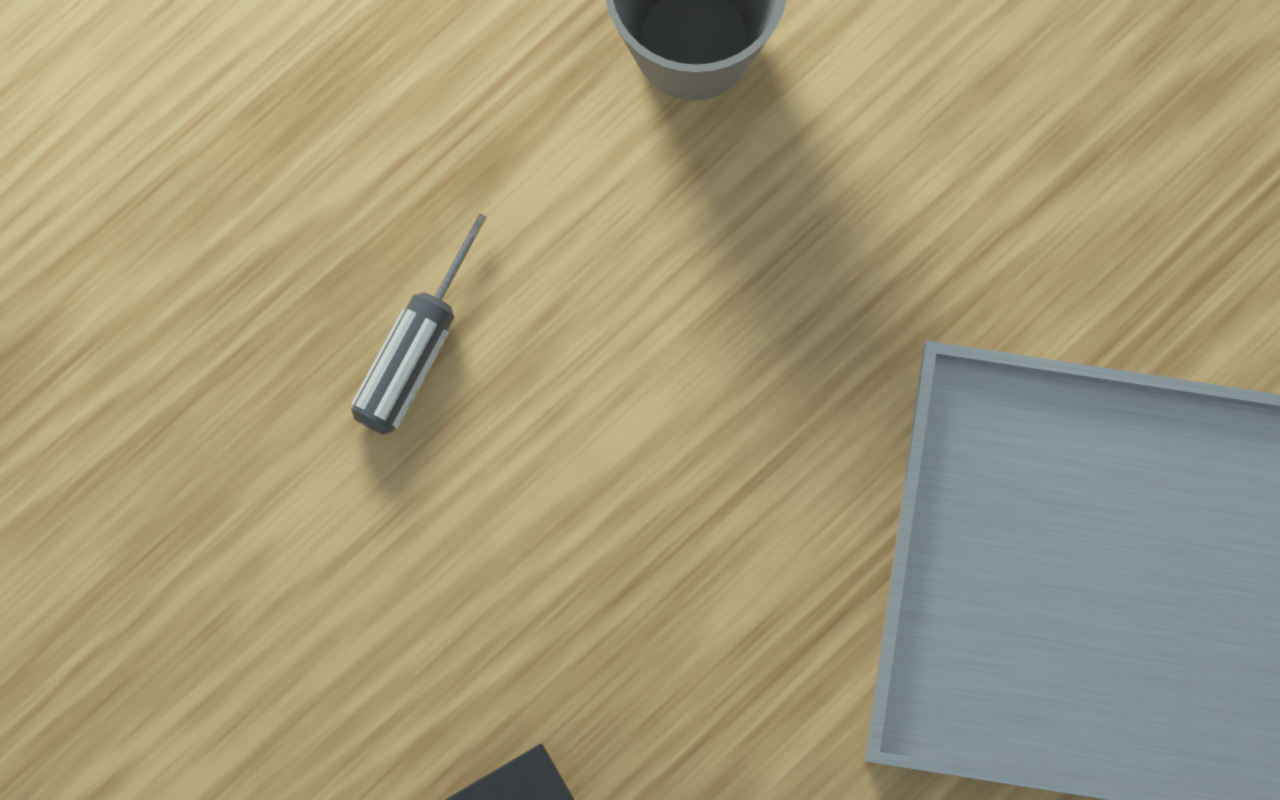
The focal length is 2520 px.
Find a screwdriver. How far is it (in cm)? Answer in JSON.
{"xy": [408, 352], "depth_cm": 103.8}
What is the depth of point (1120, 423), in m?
1.05
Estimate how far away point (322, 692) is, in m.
1.04
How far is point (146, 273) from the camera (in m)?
1.06
